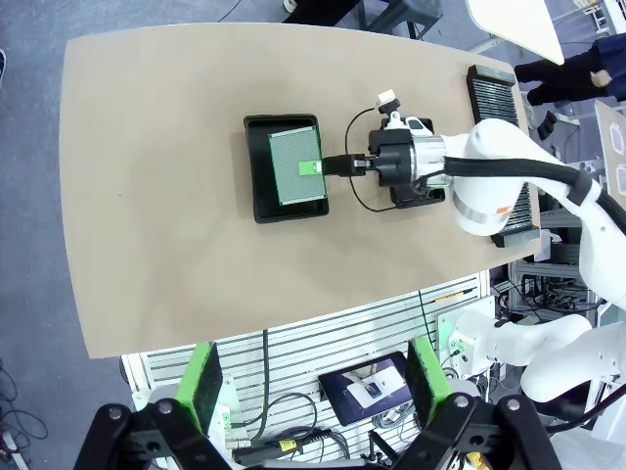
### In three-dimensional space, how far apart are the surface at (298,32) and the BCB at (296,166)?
31.9 cm

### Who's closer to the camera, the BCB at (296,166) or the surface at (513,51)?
the BCB at (296,166)

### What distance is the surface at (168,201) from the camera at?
56.7 cm

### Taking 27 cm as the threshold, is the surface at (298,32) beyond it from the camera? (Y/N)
Y

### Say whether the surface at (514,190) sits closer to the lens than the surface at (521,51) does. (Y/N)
Y

